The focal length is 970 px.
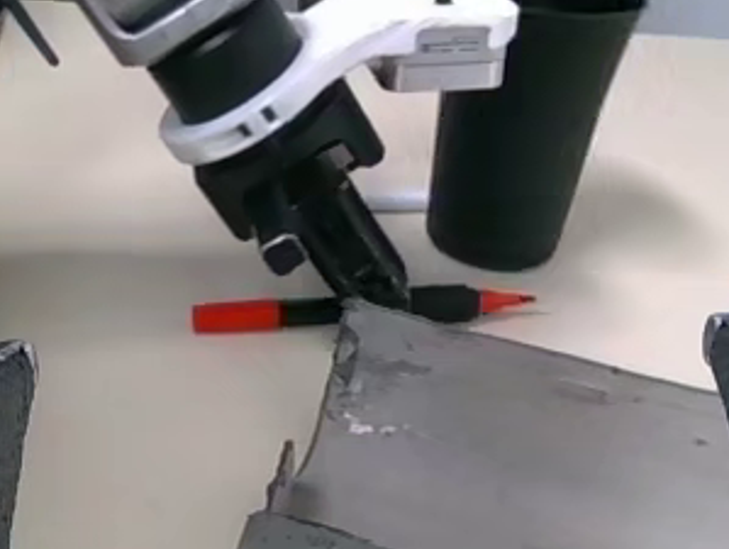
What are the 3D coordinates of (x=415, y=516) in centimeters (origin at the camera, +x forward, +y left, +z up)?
(27.4, -1.4, -6.8)

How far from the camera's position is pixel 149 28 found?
282 mm

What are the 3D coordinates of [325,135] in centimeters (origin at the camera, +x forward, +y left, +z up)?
(31.7, 1.3, 4.6)

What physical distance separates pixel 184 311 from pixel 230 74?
10.1 centimetres

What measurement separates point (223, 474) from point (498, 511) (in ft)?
0.268

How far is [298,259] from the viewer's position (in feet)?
1.096

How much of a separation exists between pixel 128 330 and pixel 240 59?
4.28 inches

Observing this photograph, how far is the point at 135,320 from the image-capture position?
349 millimetres

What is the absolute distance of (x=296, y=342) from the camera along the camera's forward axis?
35.1 cm

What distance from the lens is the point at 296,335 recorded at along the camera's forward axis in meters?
0.356

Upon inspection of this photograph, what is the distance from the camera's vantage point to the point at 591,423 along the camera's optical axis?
27.9cm

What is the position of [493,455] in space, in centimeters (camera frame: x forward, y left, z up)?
(28.1, -3.7, -5.2)

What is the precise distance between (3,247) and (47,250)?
1.8 centimetres

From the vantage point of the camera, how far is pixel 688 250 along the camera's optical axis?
46.6 cm

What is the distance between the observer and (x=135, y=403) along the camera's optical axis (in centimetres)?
30.8

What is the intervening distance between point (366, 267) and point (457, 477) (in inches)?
3.65

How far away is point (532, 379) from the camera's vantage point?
0.281 m
